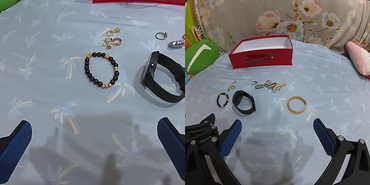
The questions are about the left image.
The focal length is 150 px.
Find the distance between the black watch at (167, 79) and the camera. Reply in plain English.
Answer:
The camera is separated from the black watch at (167, 79) by 22.0cm.
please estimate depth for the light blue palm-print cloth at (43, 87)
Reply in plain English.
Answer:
The camera is separated from the light blue palm-print cloth at (43, 87) by 25.1cm.
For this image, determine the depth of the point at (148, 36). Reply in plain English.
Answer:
The range from the camera to the point at (148, 36) is 27.0cm.
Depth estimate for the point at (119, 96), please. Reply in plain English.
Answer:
Along the camera's viewing axis, the point at (119, 96) is 22.1cm out.
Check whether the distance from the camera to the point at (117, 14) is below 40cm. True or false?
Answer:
True.
